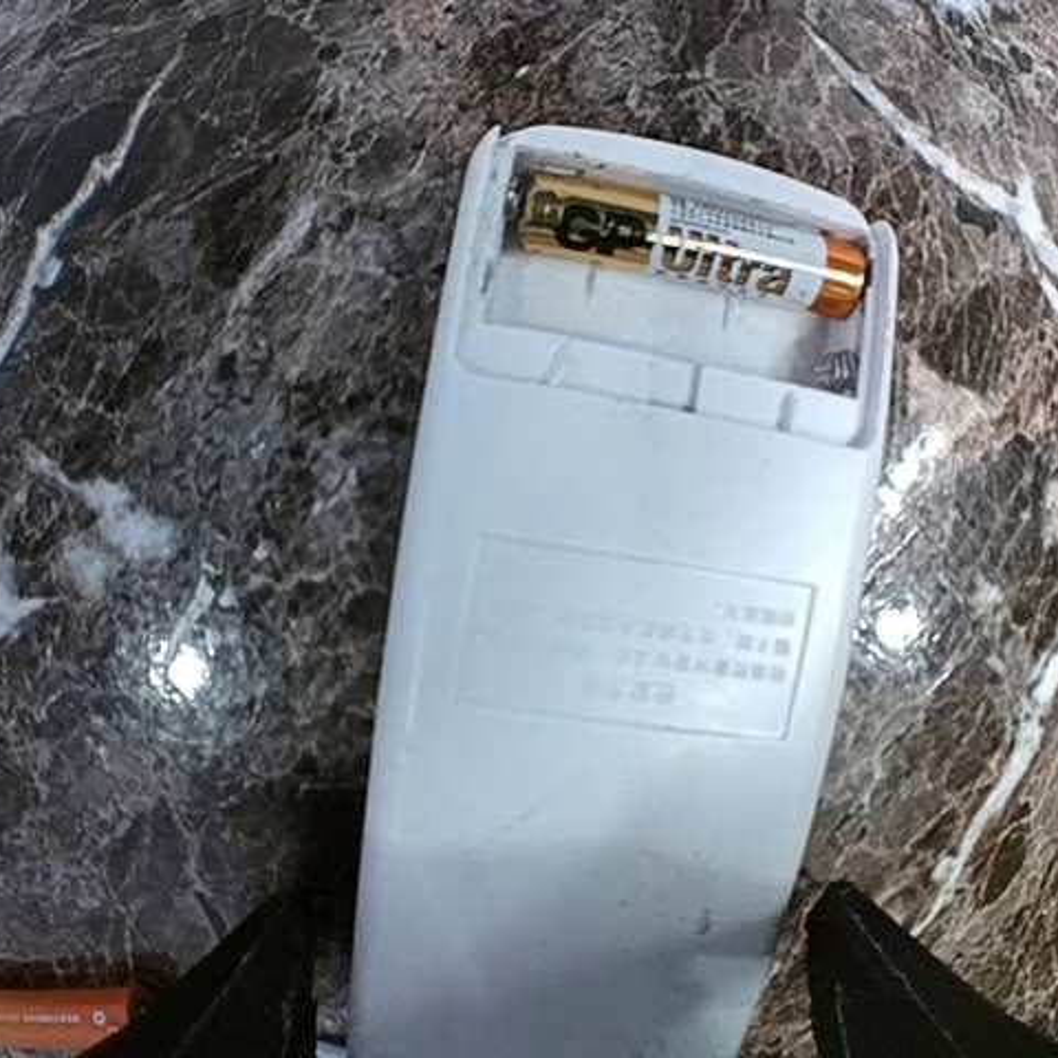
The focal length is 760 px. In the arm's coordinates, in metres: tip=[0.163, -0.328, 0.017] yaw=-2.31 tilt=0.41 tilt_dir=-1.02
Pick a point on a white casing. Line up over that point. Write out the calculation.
White casing: at (635, 530)
Going straight down, the gripper lands at: (563, 933)
Error right in the picture ~ 0.006 m
Error up in the picture ~ 0.054 m
Picture right, in the arm's axes = (cos(yaw), sin(yaw)) = (cos(-2.31), sin(-2.31)) = (-0.674, -0.739)
Picture up, in the arm's axes = (-sin(yaw), cos(yaw)) = (0.739, -0.674)
Move = error right * picture right + error up * picture up = 0.006 * (-0.674, -0.739) + 0.054 * (0.739, -0.674) = (0.036, -0.041) m
New position = tip + move = (0.163, -0.328) + (0.036, -0.041) = (0.199, -0.369) m
Distance to move = sqrt(0.036**2 + (-0.041)**2) = 0.055 m
Lined up to begin with (within 0.02 m)? 0.055 >= 0.02, so no
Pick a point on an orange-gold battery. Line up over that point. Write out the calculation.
Orange-gold battery: at (719, 247)
Going straight down, the gripper lands at: (563, 933)
Error right in the picture ~ 0.018 m
Error up in the picture ~ 0.087 m
Picture right, in the arm's axes = (cos(yaw), sin(yaw)) = (cos(-2.31), sin(-2.31)) = (-0.674, -0.739)
Picture up, in the arm's axes = (-sin(yaw), cos(yaw)) = (0.739, -0.674)
Move = error right * picture right + error up * picture up = 0.018 * (-0.674, -0.739) + 0.087 * (0.739, -0.674) = (0.052, -0.072) m
New position = tip + move = (0.163, -0.328) + (0.052, -0.072) = (0.215, -0.400) m
Distance to move = sqrt(0.052**2 + (-0.072)**2) = 0.089 m
Lined up to begin with (within 0.02 m)? 0.089 >= 0.02, so no
